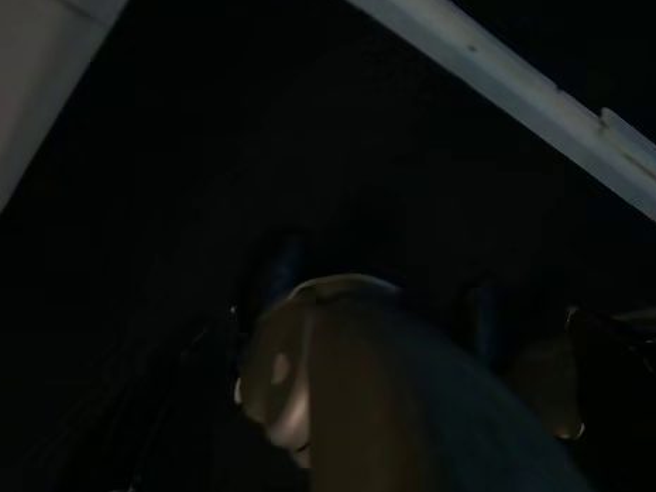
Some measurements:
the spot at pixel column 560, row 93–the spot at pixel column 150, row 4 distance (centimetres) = 48.0
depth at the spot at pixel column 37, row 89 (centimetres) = 60.0
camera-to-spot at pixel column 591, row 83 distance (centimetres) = 70.1
